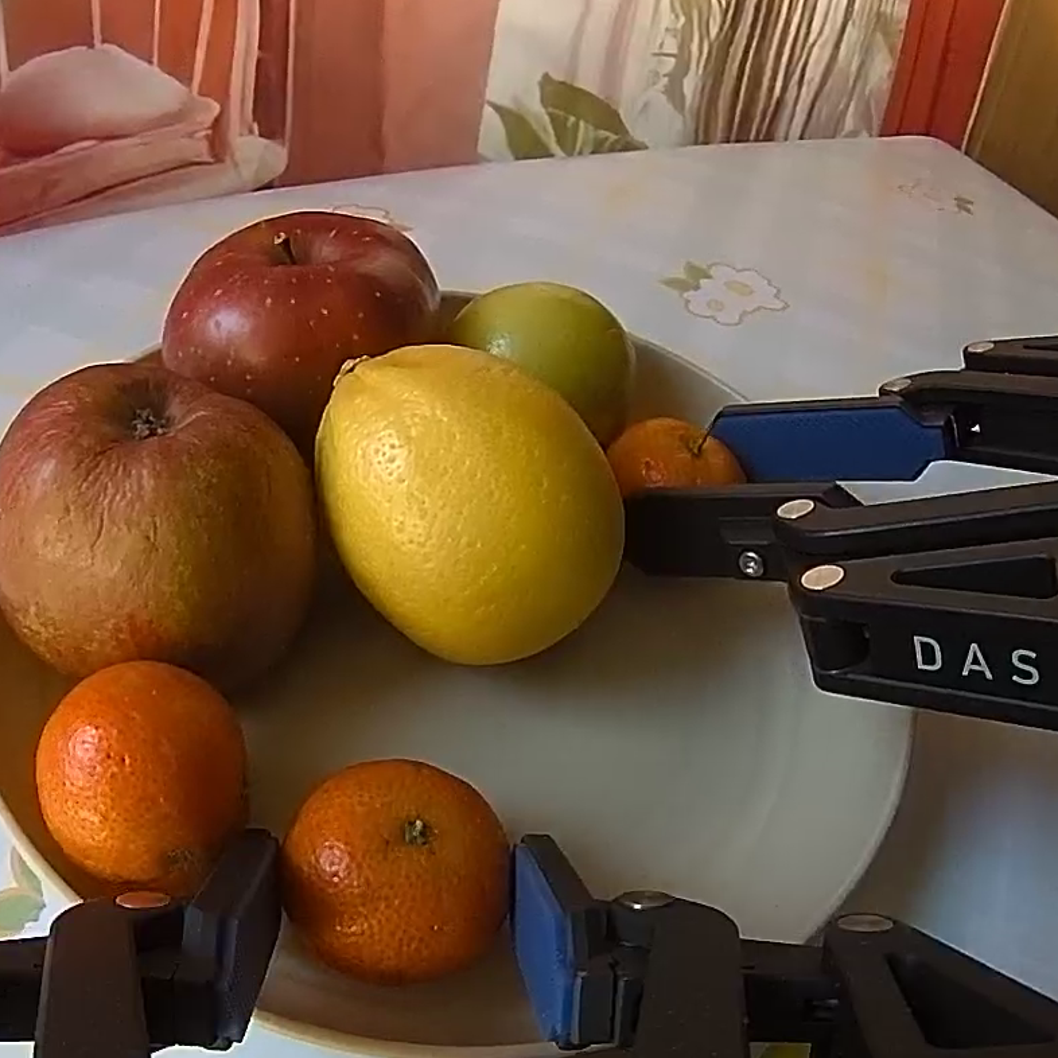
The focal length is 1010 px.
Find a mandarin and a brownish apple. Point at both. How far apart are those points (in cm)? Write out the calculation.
Mandarin: at (396, 872), depth ≈ 14.2 cm
Brownish apple: at (147, 522), depth ≈ 16.3 cm
Difference across the image ≈ 6.6 cm
Depth difference = 16.3 - 14.2 = 2.1 cm
Straight-line distance = √(difference across the image² + depth difference²) = √(6.6² + 2.1²) = 6.9 cm
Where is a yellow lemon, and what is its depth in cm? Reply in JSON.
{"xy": [467, 502], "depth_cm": 17.1}
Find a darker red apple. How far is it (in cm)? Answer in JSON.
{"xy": [302, 327], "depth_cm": 19.7}
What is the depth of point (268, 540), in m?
0.17
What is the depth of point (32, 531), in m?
0.17
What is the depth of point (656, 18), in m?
0.46
